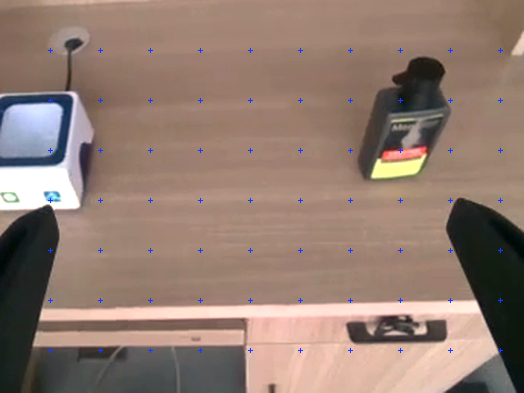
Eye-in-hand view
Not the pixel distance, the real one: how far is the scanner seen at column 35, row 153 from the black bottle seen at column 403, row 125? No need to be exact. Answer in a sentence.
In the real scene, the scanner seen at column 35, row 153 and the black bottle seen at column 403, row 125 are separated by 352mm, point to point.
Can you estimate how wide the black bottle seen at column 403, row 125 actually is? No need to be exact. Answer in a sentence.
The breadth of the black bottle seen at column 403, row 125 is about 68mm.
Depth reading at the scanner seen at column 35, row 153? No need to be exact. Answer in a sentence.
From the viewpoint of this photo, the scanner seen at column 35, row 153 is 496mm away.
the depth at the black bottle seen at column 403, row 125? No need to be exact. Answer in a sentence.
From the lens, the black bottle seen at column 403, row 125 is about 450mm away.
